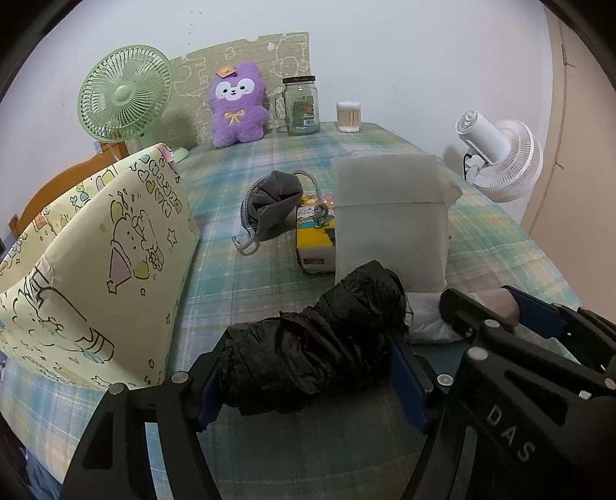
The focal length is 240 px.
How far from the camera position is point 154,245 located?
0.12 metres

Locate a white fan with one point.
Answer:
(501,158)

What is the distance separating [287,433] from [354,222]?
0.378 feet

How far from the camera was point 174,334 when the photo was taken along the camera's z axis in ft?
0.44

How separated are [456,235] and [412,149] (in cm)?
27.3

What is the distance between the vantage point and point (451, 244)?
178 millimetres

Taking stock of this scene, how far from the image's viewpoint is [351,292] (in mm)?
107

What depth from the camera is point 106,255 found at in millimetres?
76

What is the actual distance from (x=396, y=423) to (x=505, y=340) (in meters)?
0.06

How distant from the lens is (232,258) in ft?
0.60

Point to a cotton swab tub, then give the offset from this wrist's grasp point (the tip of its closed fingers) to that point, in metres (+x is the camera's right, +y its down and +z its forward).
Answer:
(349, 117), offset (0.087, -0.377, 0.322)

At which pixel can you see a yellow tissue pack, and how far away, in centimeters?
(314,239), 15.2 centimeters

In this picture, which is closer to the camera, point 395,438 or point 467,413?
point 467,413

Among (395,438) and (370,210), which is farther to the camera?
(370,210)

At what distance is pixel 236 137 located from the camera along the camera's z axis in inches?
18.12

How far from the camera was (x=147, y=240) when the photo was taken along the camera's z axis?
11.3cm

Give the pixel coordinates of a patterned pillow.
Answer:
(96, 262)

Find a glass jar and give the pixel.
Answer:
[300,106]

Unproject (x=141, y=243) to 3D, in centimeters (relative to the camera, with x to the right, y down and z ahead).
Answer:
(-9.3, -1.4, 10.6)

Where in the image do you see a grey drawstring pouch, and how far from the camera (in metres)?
(273, 204), 0.175 metres

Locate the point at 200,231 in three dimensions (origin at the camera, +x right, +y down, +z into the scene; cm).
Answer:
(-11.1, -3.8, 21.8)

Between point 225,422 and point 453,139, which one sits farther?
point 453,139

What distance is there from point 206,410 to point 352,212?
0.384 feet
